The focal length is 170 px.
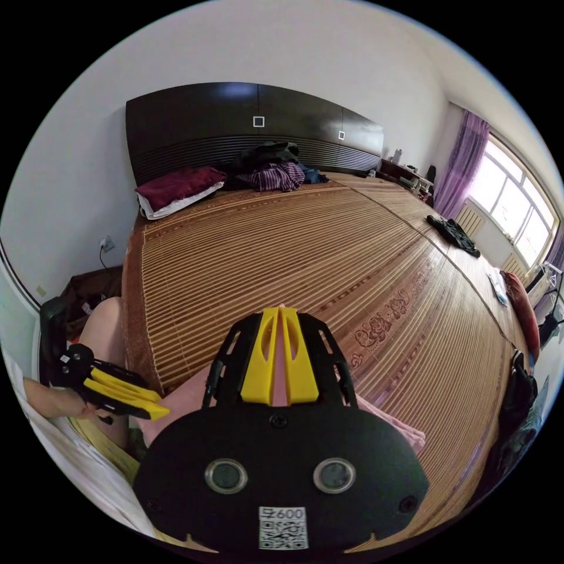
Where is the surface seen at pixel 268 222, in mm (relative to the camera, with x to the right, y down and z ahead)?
(-38, -247, 594)

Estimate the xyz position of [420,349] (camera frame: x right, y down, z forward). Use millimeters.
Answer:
(381, 163, 330)

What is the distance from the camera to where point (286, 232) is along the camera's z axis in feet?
1.841

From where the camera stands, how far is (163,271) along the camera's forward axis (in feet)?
1.358

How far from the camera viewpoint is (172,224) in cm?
55.9

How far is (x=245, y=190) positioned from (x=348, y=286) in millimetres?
713

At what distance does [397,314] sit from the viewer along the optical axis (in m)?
0.395

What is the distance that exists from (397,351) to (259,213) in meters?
0.658

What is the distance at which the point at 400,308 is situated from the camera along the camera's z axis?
1.338ft

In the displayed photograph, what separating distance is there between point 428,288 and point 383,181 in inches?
69.41

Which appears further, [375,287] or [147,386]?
[375,287]

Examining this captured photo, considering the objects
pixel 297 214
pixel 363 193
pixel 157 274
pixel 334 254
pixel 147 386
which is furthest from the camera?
pixel 363 193

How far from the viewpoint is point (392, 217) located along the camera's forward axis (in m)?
0.784

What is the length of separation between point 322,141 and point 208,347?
1832 mm

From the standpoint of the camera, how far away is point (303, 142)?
3.686 ft

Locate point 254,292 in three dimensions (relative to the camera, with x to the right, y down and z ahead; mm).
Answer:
(-60, 9, 399)

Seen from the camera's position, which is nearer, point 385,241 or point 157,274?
point 157,274

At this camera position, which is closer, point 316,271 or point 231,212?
point 316,271

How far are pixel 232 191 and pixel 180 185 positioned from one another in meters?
0.276

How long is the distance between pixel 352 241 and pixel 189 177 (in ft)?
2.548

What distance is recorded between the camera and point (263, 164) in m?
0.794

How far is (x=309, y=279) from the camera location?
443 millimetres

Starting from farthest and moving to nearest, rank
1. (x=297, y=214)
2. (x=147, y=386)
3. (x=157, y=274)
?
1. (x=297, y=214)
2. (x=157, y=274)
3. (x=147, y=386)
